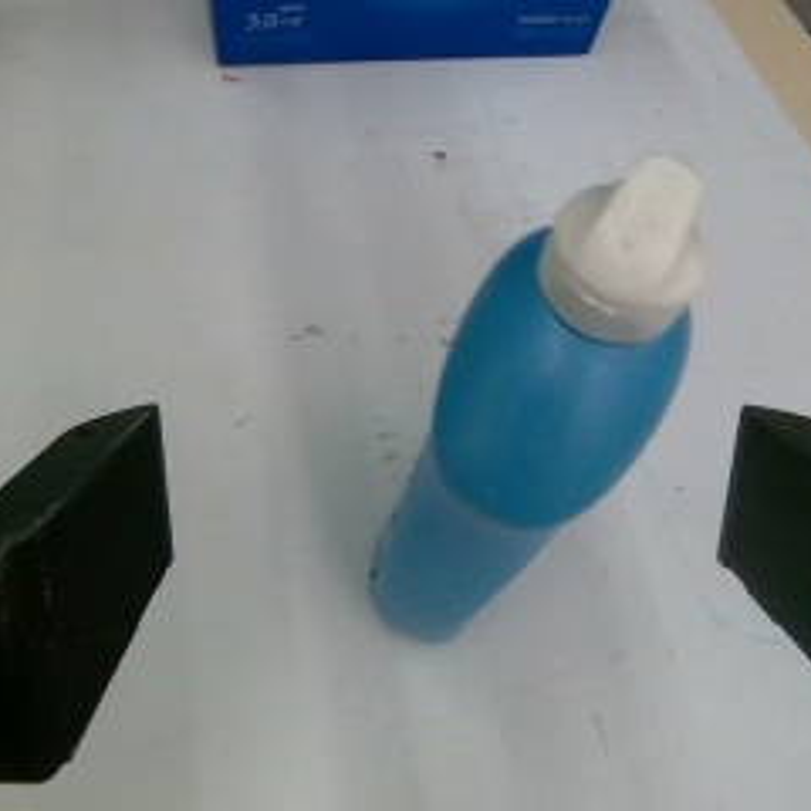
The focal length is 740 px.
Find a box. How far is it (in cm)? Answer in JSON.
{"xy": [501, 38], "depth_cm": 46.5}
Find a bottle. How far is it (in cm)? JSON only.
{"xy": [566, 363], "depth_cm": 15.6}
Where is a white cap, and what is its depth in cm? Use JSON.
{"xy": [623, 258], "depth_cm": 14.3}
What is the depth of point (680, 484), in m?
0.34
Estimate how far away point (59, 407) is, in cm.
32.3
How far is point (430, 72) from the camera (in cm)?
46.1
